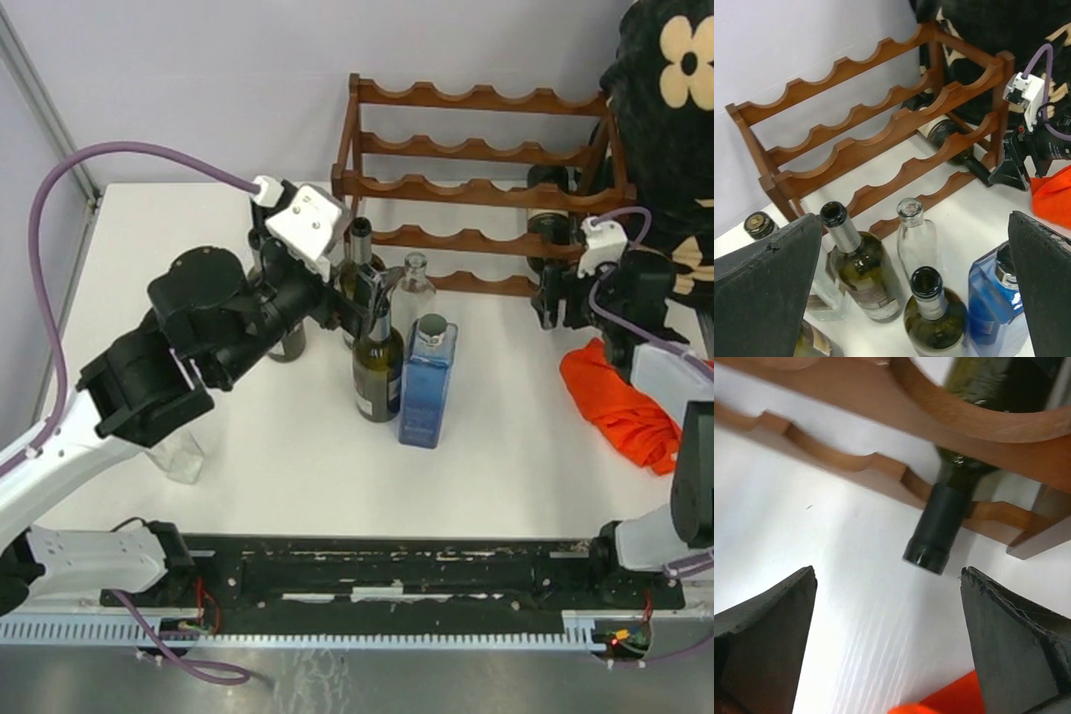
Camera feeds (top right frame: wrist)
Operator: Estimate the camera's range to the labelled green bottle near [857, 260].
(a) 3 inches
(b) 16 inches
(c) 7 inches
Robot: (b)
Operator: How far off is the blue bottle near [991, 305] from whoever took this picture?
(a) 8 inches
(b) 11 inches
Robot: (b)
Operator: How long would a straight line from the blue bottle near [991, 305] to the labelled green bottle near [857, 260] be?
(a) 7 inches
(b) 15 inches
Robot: (a)
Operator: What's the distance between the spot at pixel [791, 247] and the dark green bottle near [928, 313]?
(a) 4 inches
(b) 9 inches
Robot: (b)
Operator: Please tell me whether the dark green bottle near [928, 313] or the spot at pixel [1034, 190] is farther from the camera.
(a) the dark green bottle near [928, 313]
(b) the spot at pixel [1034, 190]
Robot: (b)
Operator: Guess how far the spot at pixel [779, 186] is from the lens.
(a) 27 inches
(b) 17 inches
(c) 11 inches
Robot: (b)
